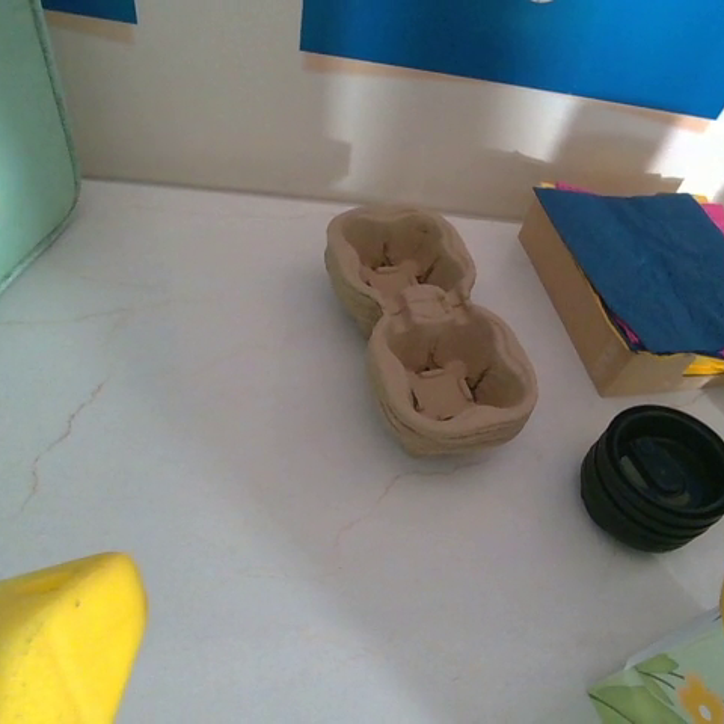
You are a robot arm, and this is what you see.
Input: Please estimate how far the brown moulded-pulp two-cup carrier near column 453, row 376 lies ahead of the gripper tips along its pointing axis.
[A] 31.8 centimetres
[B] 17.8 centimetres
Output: A
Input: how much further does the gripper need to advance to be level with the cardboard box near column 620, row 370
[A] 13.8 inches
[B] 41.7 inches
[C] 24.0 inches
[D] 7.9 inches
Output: A
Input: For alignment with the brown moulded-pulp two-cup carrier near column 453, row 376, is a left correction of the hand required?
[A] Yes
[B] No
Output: B
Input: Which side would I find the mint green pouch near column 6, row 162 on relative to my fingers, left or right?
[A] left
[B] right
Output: A
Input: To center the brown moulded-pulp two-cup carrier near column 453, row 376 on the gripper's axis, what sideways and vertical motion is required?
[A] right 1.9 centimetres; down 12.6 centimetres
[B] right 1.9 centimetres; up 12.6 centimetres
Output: A
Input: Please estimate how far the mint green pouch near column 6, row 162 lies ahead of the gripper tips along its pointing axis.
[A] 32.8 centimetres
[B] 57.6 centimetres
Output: A
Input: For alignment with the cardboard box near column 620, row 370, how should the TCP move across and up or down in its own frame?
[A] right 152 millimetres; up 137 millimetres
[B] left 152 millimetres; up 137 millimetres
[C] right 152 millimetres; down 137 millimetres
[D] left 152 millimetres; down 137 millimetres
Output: C
